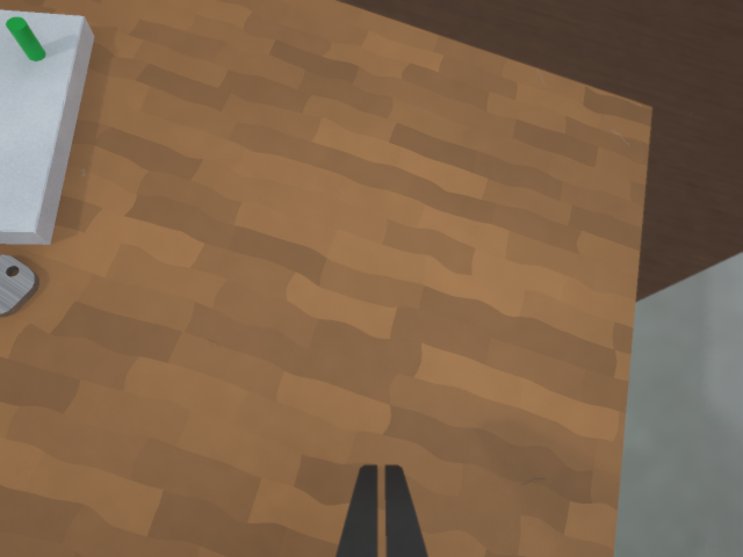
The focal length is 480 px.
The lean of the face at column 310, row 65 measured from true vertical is 90 deg.
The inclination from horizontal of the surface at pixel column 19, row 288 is 0 deg.
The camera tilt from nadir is 22 deg.
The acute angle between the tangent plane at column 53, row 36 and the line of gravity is 90 deg.
